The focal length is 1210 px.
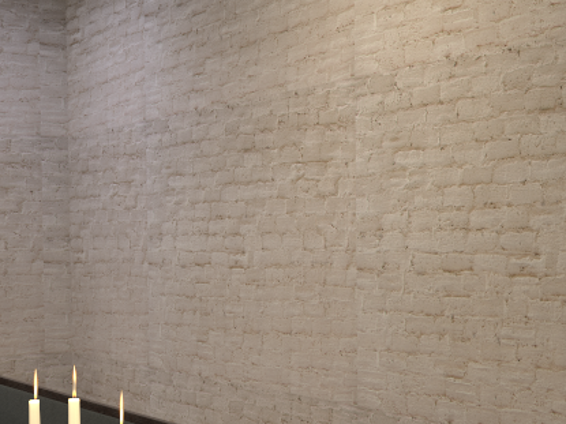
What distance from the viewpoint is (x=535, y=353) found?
544 centimetres

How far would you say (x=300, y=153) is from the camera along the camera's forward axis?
7.03m

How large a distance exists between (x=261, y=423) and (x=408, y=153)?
7.01 feet

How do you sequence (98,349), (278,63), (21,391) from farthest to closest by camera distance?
(98,349) → (278,63) → (21,391)

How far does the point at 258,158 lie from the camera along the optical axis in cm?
743

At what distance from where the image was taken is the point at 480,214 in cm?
575

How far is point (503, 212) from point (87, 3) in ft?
16.4

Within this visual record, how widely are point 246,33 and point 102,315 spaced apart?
114 inches

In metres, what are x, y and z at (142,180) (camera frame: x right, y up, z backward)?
(-1.02, 0.23, -8.78)

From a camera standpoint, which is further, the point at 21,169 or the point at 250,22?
the point at 21,169

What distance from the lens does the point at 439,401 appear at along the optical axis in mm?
5982

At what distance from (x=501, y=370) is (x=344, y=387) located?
4.14ft

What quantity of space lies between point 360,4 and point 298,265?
153cm

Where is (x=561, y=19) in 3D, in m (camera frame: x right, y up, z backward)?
(1.19, 0.82, -5.33)

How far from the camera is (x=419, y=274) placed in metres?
6.12

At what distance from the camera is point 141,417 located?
415 cm

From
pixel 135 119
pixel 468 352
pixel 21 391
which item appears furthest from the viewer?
pixel 135 119

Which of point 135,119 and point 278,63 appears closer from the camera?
point 278,63

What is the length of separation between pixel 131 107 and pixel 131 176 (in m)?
0.51

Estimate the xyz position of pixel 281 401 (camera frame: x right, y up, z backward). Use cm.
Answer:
(-1, -114, -720)

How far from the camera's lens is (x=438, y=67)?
601 cm

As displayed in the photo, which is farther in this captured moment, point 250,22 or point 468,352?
point 250,22

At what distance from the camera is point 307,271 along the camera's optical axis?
274 inches
